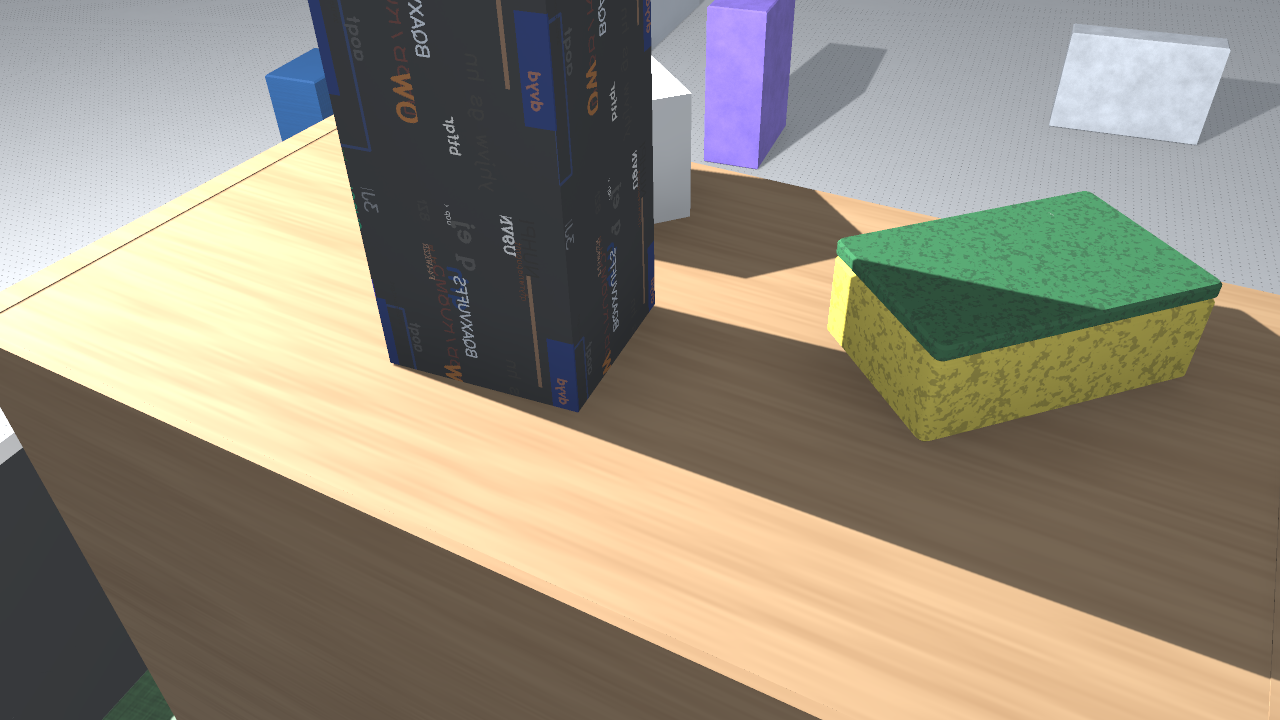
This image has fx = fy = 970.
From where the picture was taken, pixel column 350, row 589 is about 33.3 cm away.
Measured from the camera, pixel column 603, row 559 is 28.0 cm away.
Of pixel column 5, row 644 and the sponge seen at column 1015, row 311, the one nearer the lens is the sponge seen at column 1015, row 311.
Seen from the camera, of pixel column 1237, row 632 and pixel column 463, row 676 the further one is pixel column 463, row 676.
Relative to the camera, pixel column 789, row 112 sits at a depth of 320.5 cm.
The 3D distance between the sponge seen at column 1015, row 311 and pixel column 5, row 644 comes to 76.9 cm.
